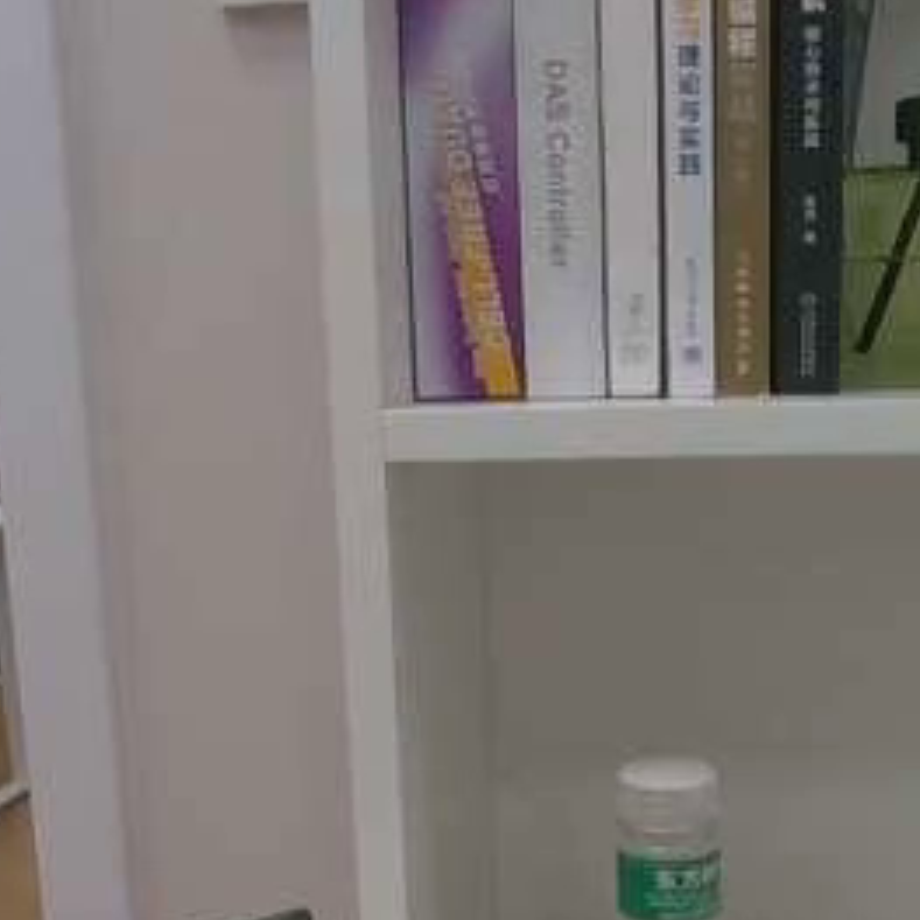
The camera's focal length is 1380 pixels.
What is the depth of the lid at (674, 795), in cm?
51.9
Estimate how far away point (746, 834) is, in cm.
73.5
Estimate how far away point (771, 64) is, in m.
0.489
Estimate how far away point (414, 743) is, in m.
0.526
